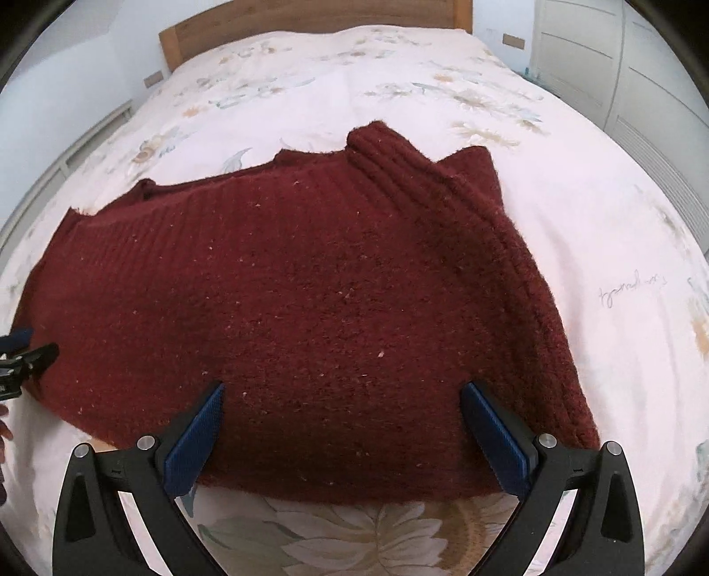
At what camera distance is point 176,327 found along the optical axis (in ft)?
0.381

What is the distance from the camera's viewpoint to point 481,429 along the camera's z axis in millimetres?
84

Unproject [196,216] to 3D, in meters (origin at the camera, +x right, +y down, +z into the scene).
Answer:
(-0.098, -0.055, 0.149)

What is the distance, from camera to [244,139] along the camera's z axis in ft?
0.894

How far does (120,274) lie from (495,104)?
1.744 feet

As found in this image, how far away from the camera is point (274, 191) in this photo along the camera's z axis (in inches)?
6.05

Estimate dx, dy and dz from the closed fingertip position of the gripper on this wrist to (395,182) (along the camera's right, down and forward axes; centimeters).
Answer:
(2.5, -10.5, 1.6)

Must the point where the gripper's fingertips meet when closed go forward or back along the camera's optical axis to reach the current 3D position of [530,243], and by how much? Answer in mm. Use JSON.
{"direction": "forward", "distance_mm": 26}

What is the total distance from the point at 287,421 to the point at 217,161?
28.3cm

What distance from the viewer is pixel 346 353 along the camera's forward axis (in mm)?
107

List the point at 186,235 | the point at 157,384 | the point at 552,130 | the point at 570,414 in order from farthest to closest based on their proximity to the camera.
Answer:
1. the point at 552,130
2. the point at 186,235
3. the point at 157,384
4. the point at 570,414

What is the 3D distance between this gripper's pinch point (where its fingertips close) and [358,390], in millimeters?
30

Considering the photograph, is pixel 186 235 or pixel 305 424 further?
pixel 186 235

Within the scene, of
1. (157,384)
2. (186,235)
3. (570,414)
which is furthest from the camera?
(186,235)

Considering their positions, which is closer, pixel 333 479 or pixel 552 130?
pixel 333 479

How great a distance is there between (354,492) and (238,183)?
18.7 centimetres

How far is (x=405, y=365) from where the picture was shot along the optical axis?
0.105 meters

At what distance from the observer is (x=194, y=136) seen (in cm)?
32.1

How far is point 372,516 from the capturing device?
0.091 m

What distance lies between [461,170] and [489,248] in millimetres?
69

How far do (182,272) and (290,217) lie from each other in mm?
67

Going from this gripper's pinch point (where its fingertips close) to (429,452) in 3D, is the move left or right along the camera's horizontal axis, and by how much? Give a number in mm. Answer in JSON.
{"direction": "right", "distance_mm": 30}

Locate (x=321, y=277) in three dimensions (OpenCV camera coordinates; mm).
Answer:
(-13, -11, 123)

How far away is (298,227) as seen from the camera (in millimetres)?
137

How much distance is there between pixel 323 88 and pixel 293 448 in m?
0.523

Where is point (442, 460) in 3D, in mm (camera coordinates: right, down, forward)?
(37, 62, 90)

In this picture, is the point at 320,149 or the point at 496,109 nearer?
the point at 320,149
